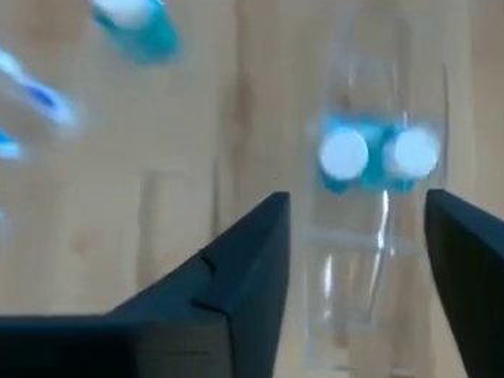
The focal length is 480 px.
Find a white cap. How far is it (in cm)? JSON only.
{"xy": [342, 151], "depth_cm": 21.8}
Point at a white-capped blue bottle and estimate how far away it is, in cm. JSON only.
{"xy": [130, 13], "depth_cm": 22.2}
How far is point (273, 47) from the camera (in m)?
0.315
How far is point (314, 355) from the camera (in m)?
0.293
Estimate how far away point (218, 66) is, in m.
0.308
